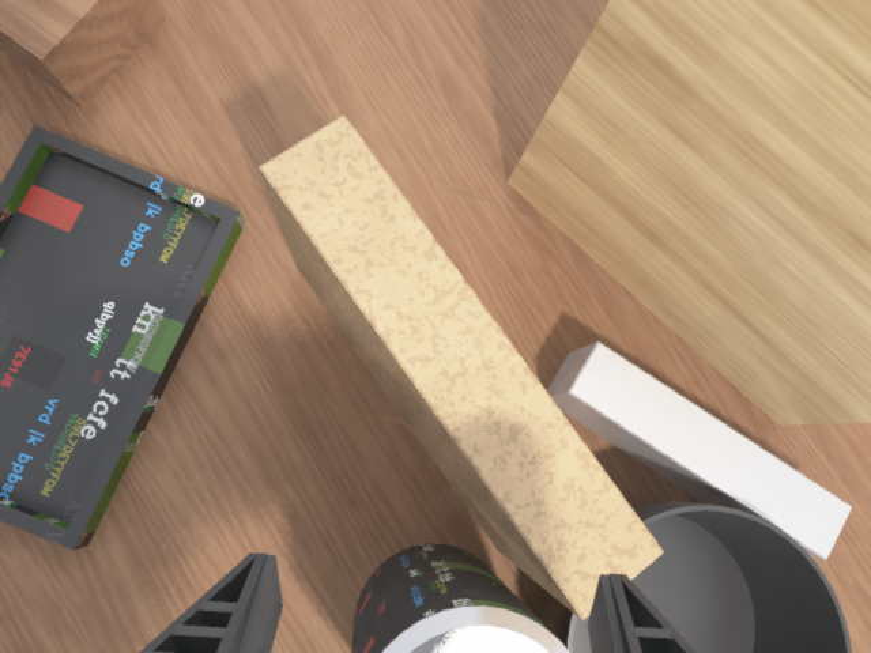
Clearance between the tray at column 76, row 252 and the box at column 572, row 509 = 1 inch
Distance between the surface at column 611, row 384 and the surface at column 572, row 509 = 4 inches
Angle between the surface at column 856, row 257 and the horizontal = 90 deg
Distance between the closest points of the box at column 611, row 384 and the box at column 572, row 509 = 1 inch
